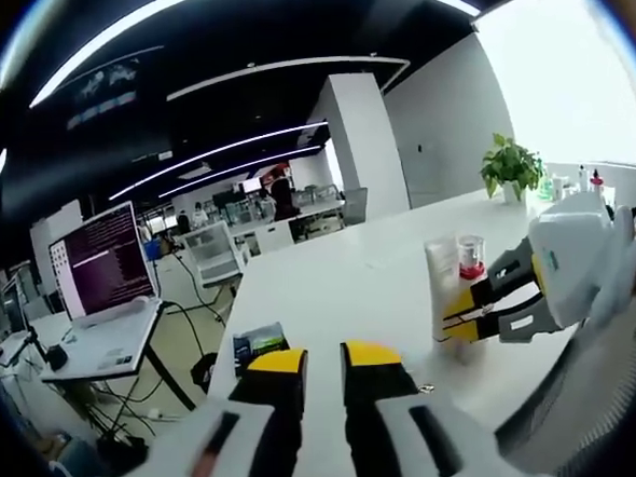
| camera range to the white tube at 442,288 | 25 cm |
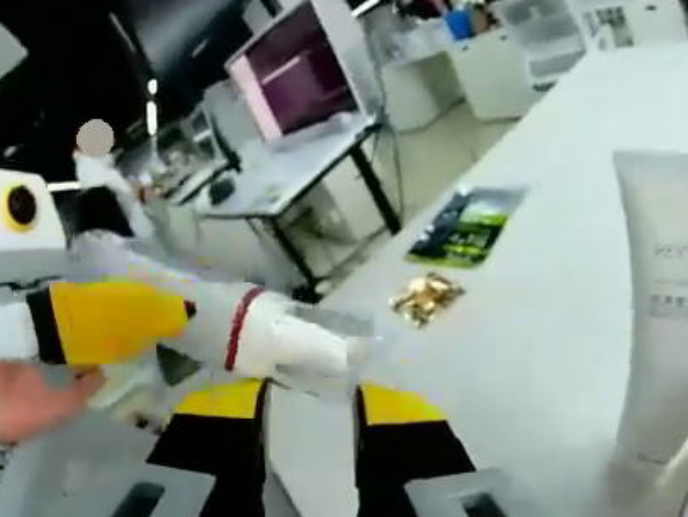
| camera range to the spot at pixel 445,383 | 28 cm |
